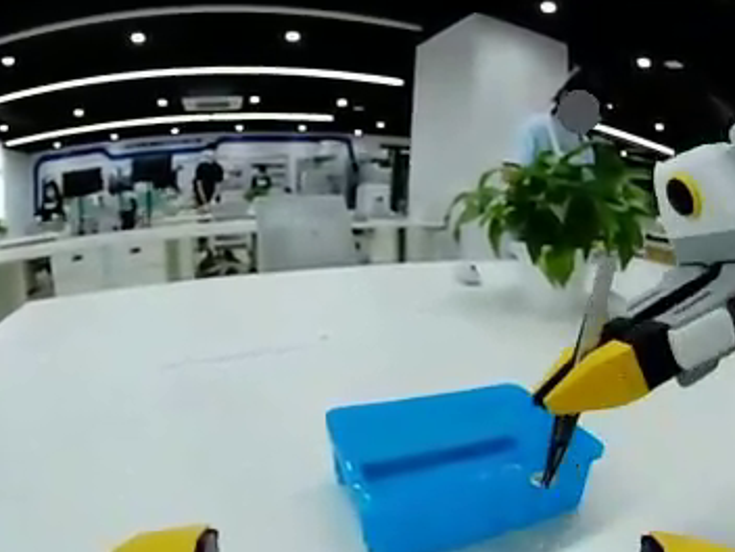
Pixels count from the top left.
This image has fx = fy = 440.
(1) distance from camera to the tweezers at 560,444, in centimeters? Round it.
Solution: 19 centimeters
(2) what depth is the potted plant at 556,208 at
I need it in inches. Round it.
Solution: 27 inches
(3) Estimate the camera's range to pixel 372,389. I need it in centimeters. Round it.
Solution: 47 centimeters
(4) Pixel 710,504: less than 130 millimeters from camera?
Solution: no
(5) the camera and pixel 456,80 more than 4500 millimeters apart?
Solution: no
